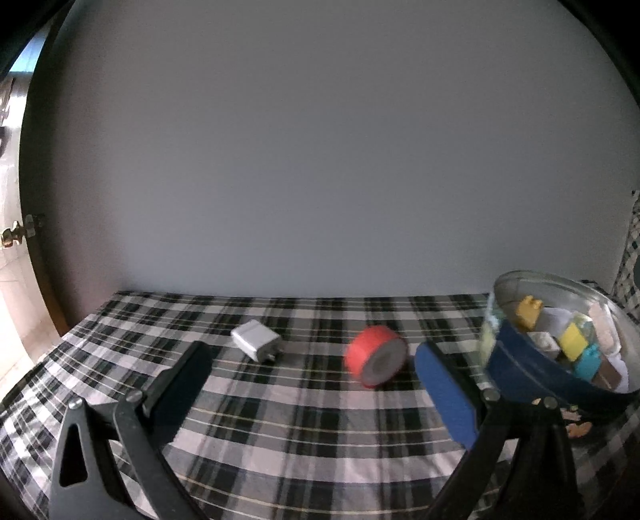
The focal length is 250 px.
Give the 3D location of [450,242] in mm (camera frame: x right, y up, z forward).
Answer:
(204, 47, 321)

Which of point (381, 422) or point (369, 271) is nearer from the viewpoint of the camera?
point (381, 422)

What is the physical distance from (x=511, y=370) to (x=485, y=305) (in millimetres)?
193

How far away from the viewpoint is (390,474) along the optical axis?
12.3 cm

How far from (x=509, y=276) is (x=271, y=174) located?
14.16 inches

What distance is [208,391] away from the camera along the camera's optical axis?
0.665 ft

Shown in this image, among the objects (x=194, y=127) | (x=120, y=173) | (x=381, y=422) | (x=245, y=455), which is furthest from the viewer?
(x=120, y=173)

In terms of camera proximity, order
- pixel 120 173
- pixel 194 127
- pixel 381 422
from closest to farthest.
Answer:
1. pixel 381 422
2. pixel 194 127
3. pixel 120 173

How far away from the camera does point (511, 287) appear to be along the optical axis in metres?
0.27

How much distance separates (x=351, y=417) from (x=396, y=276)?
228mm

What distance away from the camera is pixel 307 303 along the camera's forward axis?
363mm

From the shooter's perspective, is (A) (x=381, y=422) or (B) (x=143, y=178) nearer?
(A) (x=381, y=422)

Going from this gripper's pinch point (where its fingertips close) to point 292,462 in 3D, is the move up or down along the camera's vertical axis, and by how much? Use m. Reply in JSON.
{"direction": "down", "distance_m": 0.102}

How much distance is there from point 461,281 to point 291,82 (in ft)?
1.28

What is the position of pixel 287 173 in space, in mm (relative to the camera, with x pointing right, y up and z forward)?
(-34, 135, 311)

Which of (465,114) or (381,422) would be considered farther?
(465,114)

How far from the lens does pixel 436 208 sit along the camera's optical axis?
1.000ft

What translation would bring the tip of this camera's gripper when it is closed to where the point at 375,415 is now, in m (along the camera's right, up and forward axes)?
(0.052, -0.083, 0.046)

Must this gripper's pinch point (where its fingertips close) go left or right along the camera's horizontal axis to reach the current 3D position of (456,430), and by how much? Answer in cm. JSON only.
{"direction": "right", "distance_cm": 5.0}

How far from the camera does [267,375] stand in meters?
0.23

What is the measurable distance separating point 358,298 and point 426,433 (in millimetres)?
237

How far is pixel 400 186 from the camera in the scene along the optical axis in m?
0.30

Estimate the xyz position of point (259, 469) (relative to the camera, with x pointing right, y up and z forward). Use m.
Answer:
(-0.038, -0.140, 0.132)

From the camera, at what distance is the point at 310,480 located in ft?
0.41

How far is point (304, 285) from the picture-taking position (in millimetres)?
370

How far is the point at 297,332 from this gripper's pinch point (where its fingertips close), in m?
0.17

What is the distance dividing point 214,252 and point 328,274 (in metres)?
0.18
